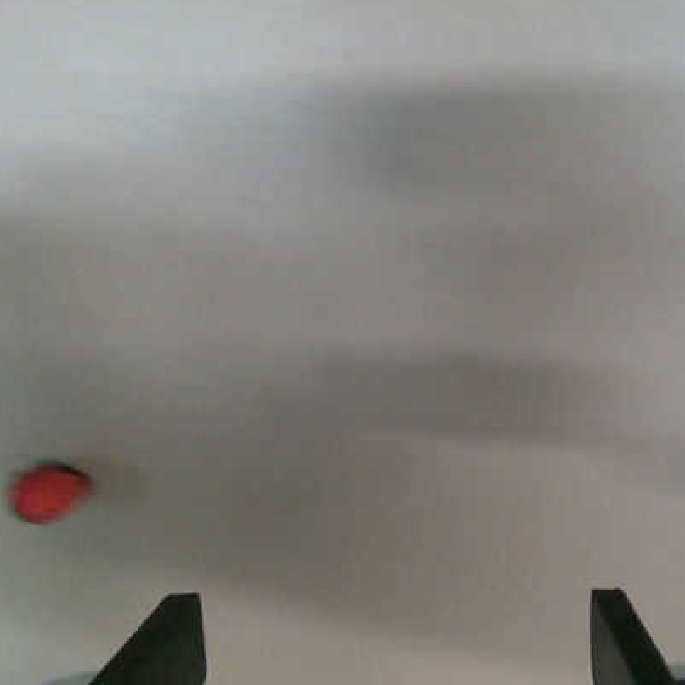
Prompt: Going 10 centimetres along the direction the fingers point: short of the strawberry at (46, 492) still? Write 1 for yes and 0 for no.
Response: 1

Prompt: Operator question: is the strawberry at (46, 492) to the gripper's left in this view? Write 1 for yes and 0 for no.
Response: 1

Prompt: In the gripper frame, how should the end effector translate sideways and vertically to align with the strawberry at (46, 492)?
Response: left: 19.6 centimetres, down: 3.0 centimetres

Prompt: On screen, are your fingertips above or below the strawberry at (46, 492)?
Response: below

